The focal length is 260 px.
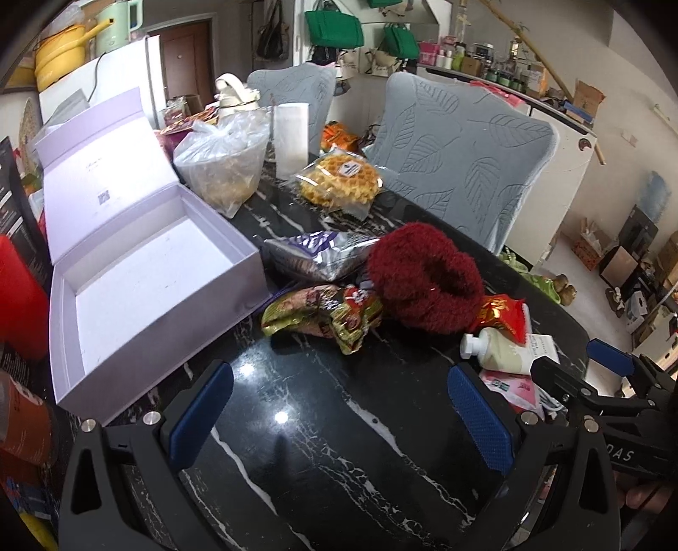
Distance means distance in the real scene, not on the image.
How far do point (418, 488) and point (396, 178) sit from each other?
62.8cm

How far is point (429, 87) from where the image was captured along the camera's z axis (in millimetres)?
484

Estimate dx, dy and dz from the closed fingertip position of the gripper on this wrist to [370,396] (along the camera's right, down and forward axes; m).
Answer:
(0.025, 0.048, 0.054)

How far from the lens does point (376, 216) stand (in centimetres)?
34.3

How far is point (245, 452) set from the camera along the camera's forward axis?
0.492 feet

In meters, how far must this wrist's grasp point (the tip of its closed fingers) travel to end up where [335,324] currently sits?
0.044

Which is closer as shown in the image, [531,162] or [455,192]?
[531,162]

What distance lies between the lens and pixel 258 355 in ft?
0.667

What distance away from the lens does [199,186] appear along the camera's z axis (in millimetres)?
300

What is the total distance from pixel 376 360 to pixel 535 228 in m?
1.597

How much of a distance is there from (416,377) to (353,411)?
5.8cm

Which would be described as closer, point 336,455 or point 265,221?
point 336,455

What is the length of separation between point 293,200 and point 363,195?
0.354 feet

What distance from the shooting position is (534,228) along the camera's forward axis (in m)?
1.216

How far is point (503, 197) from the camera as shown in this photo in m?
0.443

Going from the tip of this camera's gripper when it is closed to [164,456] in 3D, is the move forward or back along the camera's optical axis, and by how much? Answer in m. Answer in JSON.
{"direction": "back", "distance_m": 0.083}

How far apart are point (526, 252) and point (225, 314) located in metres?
1.744

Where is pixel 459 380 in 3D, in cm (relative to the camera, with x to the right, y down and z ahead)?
(5.2, 4.0, 9.8)

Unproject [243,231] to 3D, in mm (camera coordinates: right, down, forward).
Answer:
(-120, -71, 313)

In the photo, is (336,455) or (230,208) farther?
(230,208)

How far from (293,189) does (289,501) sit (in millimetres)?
394

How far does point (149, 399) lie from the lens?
0.537ft

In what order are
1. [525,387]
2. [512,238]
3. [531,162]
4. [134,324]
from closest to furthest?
[525,387]
[134,324]
[531,162]
[512,238]

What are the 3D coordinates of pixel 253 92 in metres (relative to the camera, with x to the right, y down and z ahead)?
(-0.181, -0.418, 0.422)

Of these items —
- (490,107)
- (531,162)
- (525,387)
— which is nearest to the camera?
(525,387)

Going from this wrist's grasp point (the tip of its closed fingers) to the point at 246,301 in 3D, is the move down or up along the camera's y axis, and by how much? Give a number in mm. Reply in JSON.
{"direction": "up", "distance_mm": 22}

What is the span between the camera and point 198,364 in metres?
0.192
